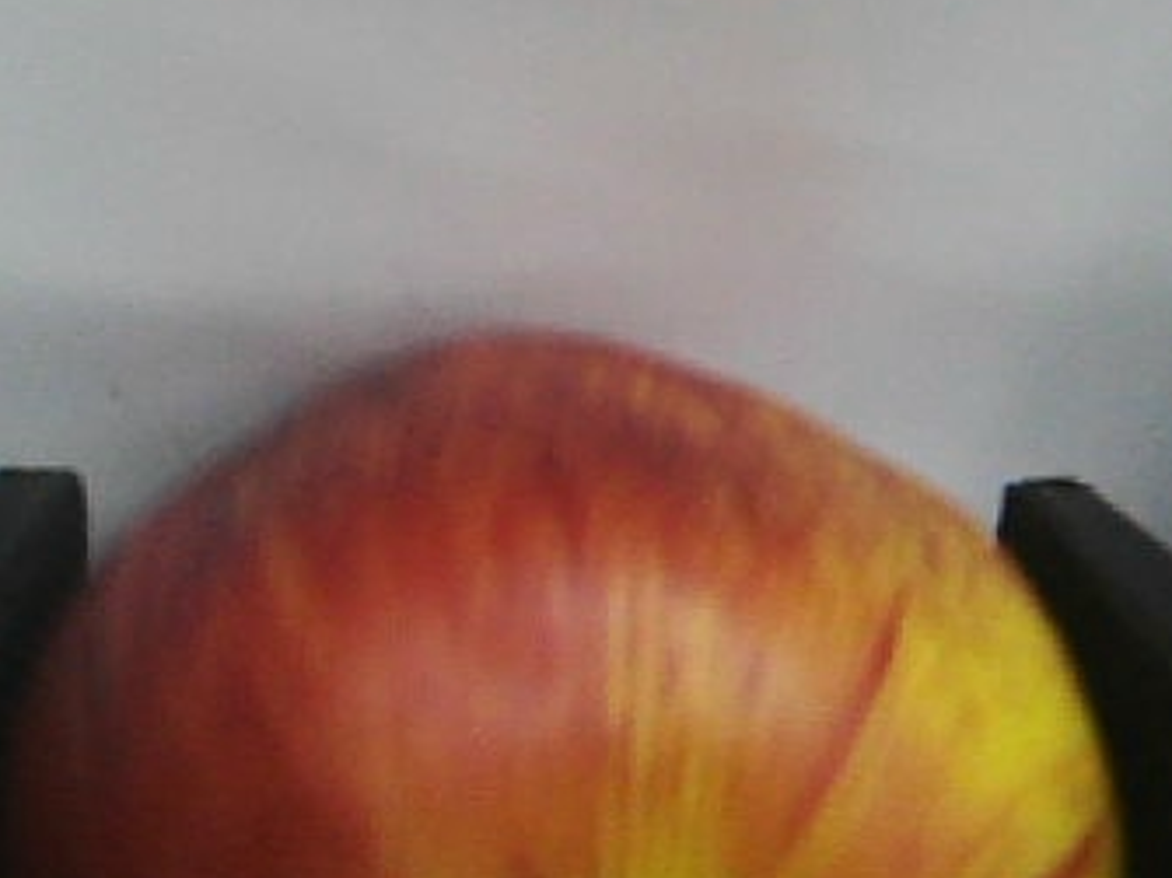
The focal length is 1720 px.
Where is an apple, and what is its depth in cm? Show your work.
Location: (547, 711)
Edges: (29, 697), (1079, 697)
Apparent size = 1079 - 29 = 1050 px
Real size: about 5.9 cm
Depth = focal length * real size / apparent size = 1720 * 5.9 / 1050 = 9.7 cm
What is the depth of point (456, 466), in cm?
10.4
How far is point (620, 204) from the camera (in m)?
0.147
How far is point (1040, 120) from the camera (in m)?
0.151
